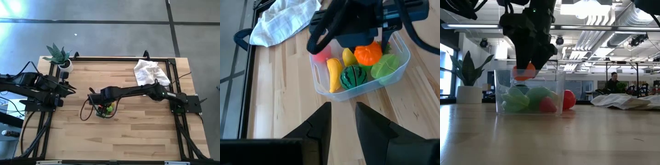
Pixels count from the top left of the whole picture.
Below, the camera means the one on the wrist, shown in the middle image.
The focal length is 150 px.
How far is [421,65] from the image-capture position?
332mm

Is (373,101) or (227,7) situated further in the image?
(227,7)

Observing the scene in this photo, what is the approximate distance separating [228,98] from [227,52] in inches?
34.77

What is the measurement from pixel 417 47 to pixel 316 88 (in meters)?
0.268

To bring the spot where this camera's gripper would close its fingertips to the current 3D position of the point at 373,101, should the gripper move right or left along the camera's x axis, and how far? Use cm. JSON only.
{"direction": "right", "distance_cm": 8.7}

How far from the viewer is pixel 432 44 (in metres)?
0.344

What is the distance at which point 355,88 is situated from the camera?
1.026 ft

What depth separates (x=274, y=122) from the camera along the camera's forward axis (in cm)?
41.2

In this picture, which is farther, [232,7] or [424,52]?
[232,7]

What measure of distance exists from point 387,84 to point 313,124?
11.81 inches

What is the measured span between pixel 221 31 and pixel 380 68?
11.029ft

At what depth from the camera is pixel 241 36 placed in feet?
2.019

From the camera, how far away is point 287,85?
0.454 meters

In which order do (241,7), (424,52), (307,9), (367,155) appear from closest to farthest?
(367,155) → (424,52) → (307,9) → (241,7)

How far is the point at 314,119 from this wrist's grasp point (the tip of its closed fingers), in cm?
3.7

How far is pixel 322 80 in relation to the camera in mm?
400

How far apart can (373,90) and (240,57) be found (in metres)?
2.375

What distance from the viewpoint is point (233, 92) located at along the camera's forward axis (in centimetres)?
194.2

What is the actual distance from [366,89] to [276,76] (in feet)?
0.990

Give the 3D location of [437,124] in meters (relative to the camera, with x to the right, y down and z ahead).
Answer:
(0.204, 0.079, 0.276)

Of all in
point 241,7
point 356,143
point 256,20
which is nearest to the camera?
point 356,143

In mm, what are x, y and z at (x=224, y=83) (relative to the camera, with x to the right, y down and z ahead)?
(-1485, 10, 2092)

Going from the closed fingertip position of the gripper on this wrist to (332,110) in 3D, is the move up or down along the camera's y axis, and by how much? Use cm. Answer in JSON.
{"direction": "down", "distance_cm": 4.8}

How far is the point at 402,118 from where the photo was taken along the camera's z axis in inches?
11.85

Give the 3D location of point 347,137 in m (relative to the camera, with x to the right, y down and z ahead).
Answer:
(0.039, 0.121, 0.323)

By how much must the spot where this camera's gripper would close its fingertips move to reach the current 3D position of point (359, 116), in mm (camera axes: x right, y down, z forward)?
(7, 1, -16)
